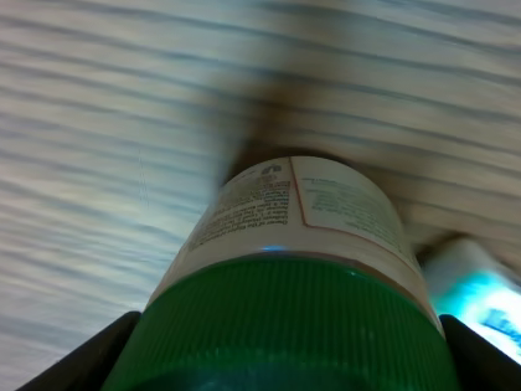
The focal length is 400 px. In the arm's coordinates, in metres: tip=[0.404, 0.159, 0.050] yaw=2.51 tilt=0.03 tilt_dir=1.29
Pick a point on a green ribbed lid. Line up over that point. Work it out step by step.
Green ribbed lid: pixel (279, 332)
Where the gripper would land: (293, 217)
Gap right in the picture ~ -0.002 m
Gap up in the picture ~ 0.027 m (as if seen from straight overhead; perspective puts the point's pixel below the landing spot)
Picture right, in the arm's axes = (cos(yaw), sin(yaw)) = (cos(2.51), sin(2.51)) = (-0.807, 0.590)
Picture up, in the arm's axes = (-sin(yaw), cos(yaw)) = (-0.590, -0.807)
Move = gap right * picture right + gap up * picture up = -0.002 * (-0.807, 0.590) + 0.027 * (-0.590, -0.807) = (-0.014, -0.023) m
Target = tip + move = (0.404, 0.159) + (-0.014, -0.023) = (0.390, 0.136) m
Length of the move = sqrt((-0.014)**2 + (-0.023)**2) = 0.027 m
Lined up before the move (within 0.02 m)? 0.027 >= 0.02, so no
